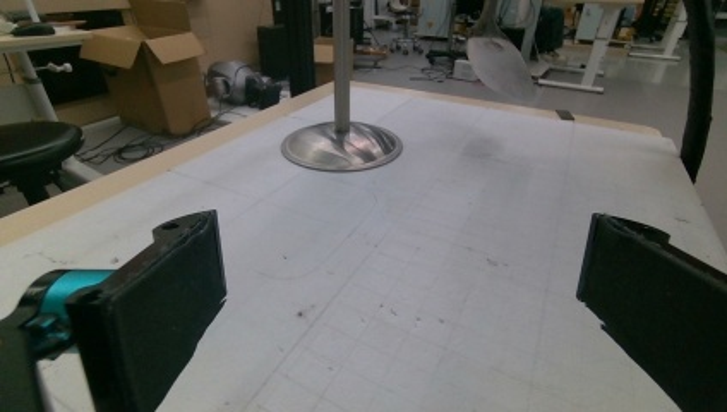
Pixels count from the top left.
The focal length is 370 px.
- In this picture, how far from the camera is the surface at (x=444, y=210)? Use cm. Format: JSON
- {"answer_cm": 34.4}
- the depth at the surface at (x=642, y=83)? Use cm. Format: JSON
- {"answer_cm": 322.4}
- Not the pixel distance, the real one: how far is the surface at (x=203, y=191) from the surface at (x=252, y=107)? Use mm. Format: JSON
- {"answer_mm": 2254}
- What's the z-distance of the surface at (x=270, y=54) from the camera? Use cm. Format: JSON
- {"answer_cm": 282.3}
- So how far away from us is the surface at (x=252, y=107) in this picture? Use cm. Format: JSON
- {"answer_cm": 245.1}
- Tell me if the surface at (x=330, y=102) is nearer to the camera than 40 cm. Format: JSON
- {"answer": false}
